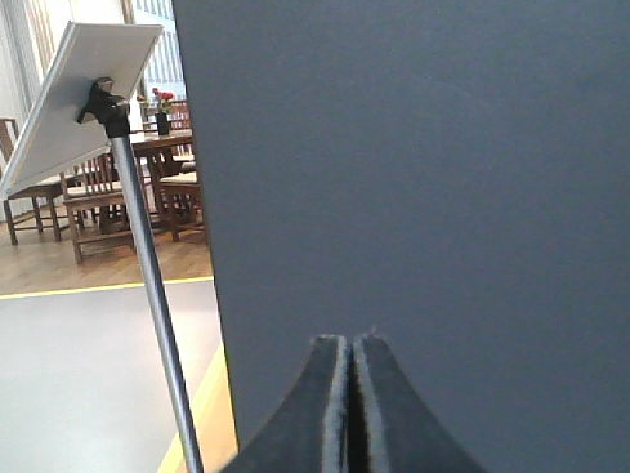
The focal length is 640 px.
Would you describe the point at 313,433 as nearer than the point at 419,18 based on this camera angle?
Yes

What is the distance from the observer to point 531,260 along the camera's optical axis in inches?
20.71

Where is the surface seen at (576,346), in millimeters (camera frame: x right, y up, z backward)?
(226, -95, -544)

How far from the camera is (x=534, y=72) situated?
1.583 feet

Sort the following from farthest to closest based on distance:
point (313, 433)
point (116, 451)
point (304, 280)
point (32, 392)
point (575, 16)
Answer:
point (32, 392) → point (116, 451) → point (304, 280) → point (575, 16) → point (313, 433)

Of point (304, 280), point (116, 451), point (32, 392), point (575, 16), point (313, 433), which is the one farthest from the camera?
point (32, 392)

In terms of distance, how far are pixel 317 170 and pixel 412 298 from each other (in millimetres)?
136

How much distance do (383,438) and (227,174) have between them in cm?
44.9

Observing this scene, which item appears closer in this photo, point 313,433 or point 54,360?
point 313,433

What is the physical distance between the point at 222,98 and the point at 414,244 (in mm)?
195

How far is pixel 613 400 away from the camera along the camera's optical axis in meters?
0.56

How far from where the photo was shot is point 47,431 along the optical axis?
2.21 metres

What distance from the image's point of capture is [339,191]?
52.2 centimetres

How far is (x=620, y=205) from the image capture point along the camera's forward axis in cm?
50.3

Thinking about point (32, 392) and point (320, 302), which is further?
point (32, 392)

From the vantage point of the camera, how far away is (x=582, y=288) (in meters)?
0.53

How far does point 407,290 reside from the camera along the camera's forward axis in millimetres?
539

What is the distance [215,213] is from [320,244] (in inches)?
3.51

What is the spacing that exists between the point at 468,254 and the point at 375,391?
0.45 m

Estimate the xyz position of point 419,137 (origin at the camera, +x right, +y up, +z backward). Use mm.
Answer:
(84, 80, -507)

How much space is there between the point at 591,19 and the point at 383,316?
0.29 metres

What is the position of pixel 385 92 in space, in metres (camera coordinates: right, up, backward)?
(0.056, 0.114, -0.500)

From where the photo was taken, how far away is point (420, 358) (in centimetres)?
55.3
